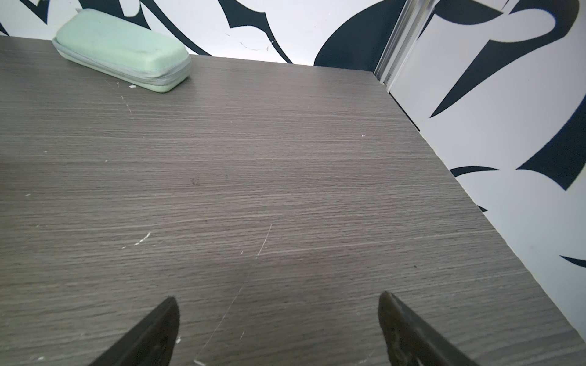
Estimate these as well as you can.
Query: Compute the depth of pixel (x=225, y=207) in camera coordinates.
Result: ~18.0 centimetres
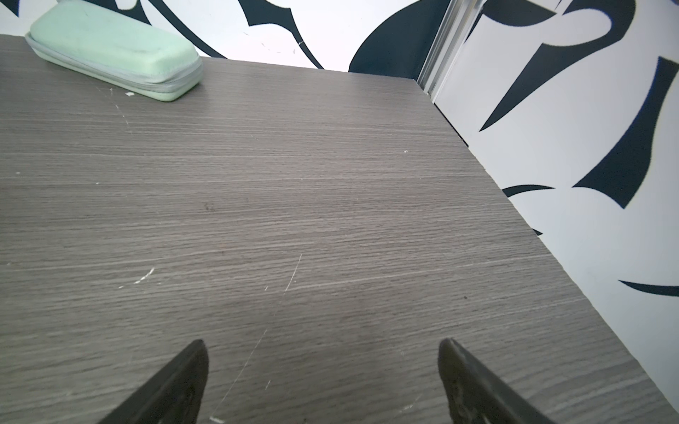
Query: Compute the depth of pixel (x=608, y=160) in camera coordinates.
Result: ~23.4 centimetres
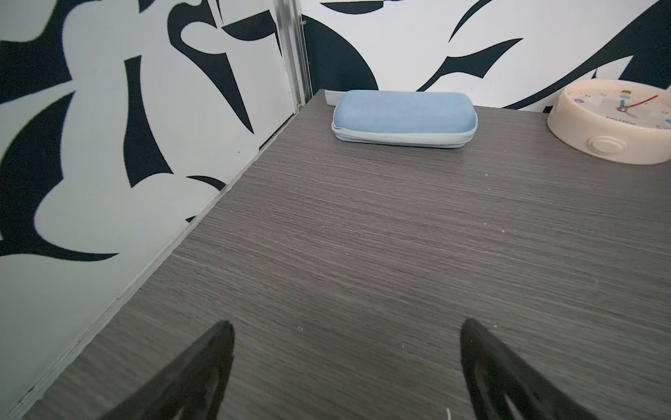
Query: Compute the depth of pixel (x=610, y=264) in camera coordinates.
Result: ~18.3 centimetres
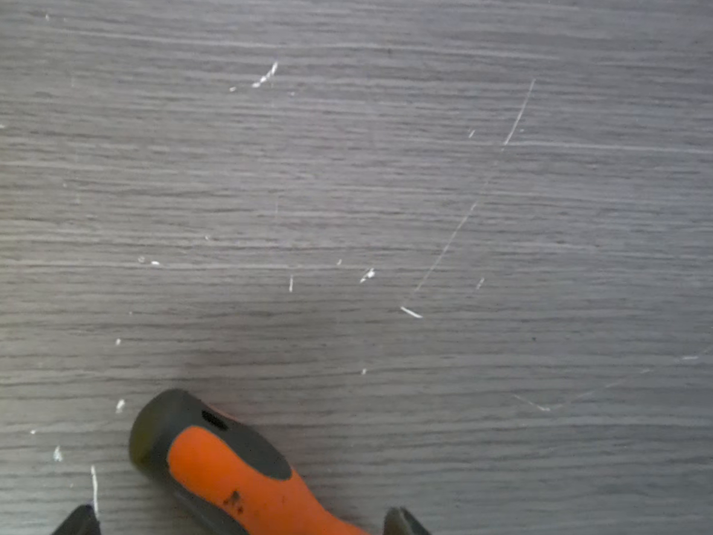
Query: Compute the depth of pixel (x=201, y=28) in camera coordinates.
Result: ~13.1 centimetres
